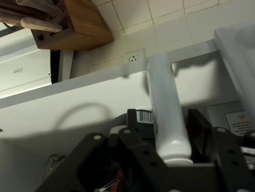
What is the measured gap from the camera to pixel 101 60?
0.707 m

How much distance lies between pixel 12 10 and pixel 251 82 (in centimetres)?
44.2

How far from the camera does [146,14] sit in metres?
0.689

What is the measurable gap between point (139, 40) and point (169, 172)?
0.660 meters

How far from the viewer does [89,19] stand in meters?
0.568

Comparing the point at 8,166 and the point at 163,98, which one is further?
the point at 8,166

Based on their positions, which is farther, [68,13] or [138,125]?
[68,13]

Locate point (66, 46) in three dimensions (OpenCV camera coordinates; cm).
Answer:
(-18.0, -14.5, 57.6)

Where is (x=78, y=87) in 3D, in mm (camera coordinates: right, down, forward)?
(-59, -11, 238)

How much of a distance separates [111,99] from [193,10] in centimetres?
58.0

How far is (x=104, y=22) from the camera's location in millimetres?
686

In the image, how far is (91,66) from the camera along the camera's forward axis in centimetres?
70.6

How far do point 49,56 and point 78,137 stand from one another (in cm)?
35.2

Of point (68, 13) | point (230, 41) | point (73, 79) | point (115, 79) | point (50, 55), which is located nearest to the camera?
point (230, 41)

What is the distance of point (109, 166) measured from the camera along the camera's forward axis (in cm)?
12.0

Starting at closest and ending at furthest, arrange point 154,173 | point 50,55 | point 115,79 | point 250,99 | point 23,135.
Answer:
point 154,173, point 250,99, point 115,79, point 23,135, point 50,55

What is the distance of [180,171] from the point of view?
0.092m

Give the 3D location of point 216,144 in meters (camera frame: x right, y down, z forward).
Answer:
(0.048, 0.026, 0.105)

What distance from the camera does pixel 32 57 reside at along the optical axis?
62.5cm

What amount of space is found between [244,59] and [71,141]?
0.311 meters

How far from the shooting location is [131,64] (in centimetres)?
22.8

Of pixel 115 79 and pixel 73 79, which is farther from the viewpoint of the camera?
pixel 73 79

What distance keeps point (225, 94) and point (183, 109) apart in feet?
0.194
